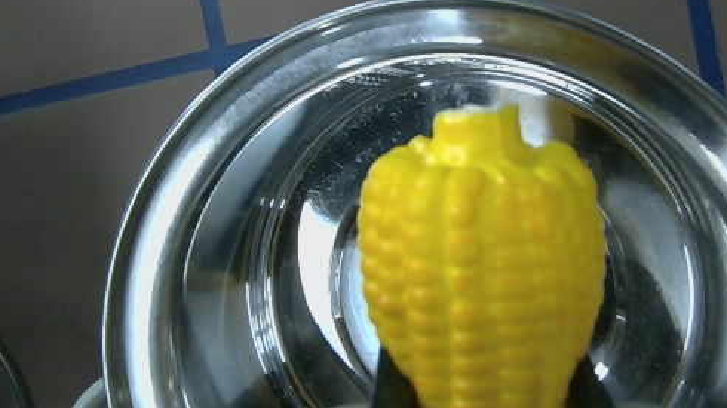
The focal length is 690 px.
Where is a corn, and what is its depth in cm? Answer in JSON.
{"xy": [479, 224], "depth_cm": 12.6}
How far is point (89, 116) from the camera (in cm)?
38.0
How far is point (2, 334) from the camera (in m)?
0.395
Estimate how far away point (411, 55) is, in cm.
21.7
